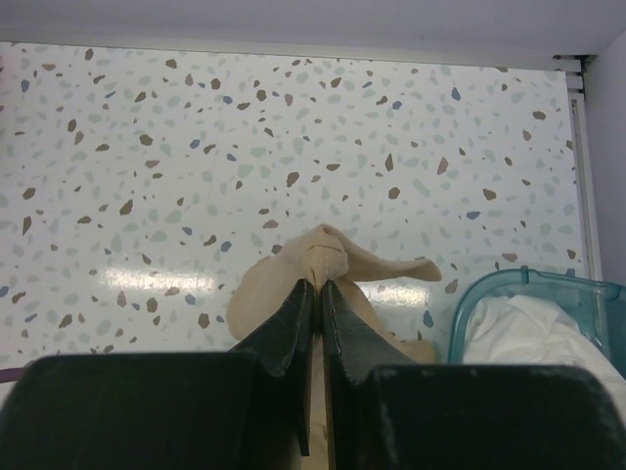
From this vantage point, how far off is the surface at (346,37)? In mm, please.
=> 569 mm
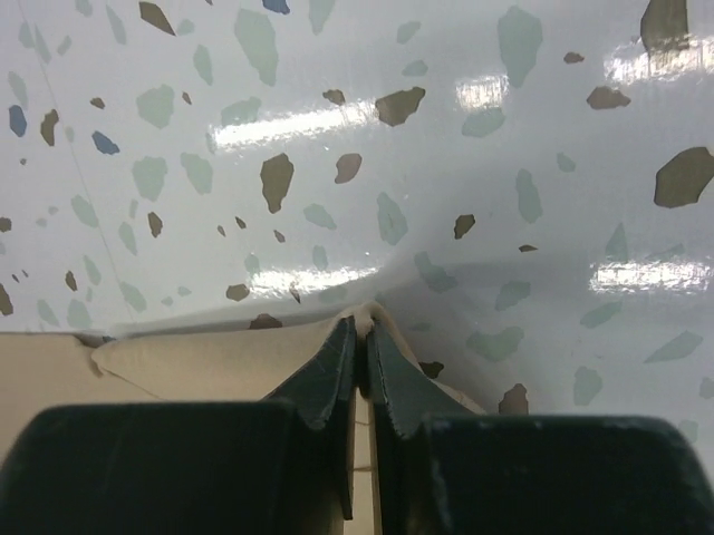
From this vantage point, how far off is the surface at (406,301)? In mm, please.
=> 178 mm
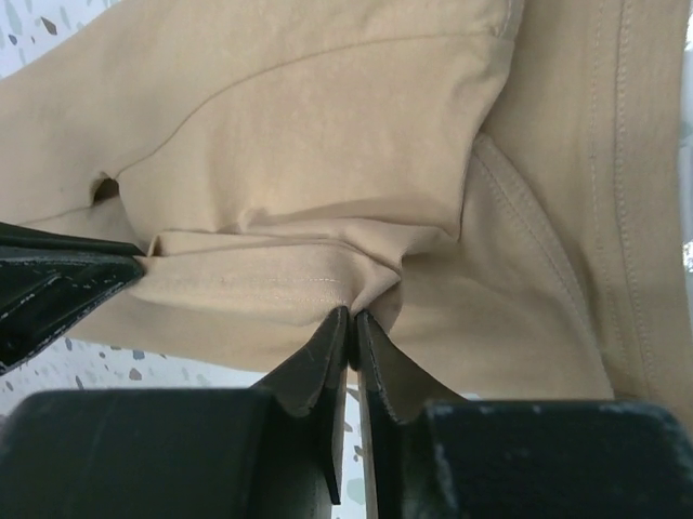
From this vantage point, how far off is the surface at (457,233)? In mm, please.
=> 156 mm
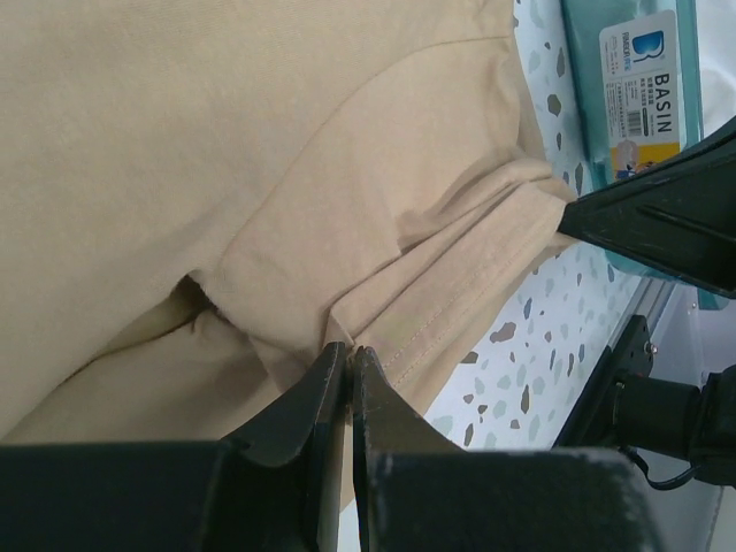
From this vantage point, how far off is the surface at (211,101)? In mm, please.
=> 140 mm
